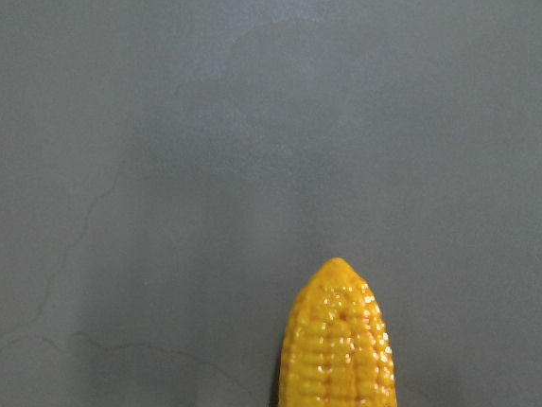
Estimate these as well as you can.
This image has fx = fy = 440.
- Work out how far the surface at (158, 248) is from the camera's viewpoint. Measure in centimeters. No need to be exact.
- 19 cm
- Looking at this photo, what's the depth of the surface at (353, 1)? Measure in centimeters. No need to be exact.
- 23 cm
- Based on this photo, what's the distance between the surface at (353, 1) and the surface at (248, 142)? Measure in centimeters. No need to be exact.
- 10 cm
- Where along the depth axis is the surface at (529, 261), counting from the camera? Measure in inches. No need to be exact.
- 8 in
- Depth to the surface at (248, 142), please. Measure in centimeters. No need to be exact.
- 20 cm
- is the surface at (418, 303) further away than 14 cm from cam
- Yes
